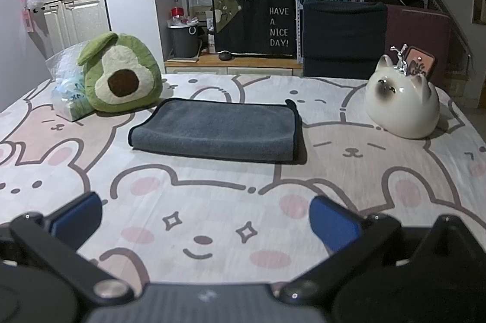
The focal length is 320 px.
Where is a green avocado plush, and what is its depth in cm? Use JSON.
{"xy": [121, 70], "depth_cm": 68.9}
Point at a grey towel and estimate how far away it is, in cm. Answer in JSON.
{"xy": [186, 128], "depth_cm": 60.9}
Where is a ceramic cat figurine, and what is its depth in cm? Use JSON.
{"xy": [402, 103], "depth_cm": 50.2}
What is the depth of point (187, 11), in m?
2.642
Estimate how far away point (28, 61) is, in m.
1.233
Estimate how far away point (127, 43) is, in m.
0.710
